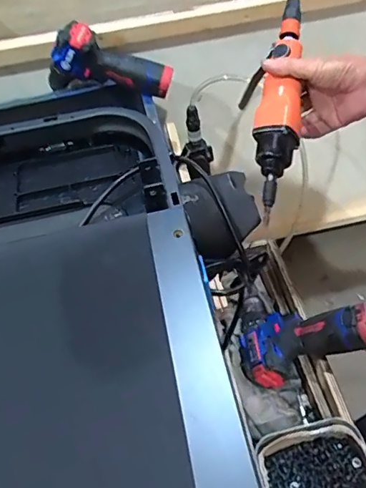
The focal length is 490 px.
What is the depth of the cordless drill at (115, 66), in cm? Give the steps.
Opposite edges: (50, 60), (173, 69)
Real size ≈ 20.8 cm
Size in the image = √((173 − 50)² + (69 − 60)²) = 123 px
Distance from the camera = focal length × real size / size in the image = 490 × 20.8 / 123 = 82.9 cm
